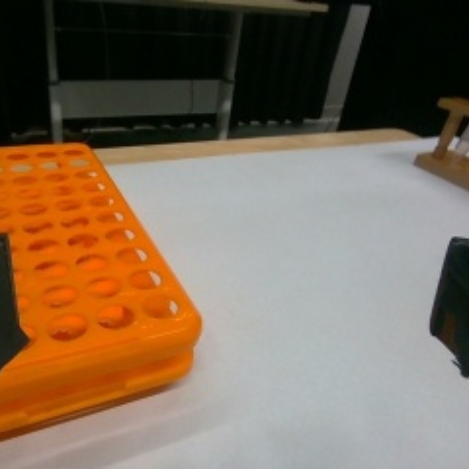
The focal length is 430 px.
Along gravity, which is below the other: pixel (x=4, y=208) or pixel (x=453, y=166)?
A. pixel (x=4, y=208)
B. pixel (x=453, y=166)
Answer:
B
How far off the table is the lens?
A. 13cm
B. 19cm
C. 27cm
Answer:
B
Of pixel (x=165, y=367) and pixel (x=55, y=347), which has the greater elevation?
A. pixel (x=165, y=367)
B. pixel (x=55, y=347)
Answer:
B
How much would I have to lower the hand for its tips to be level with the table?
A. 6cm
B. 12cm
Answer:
B
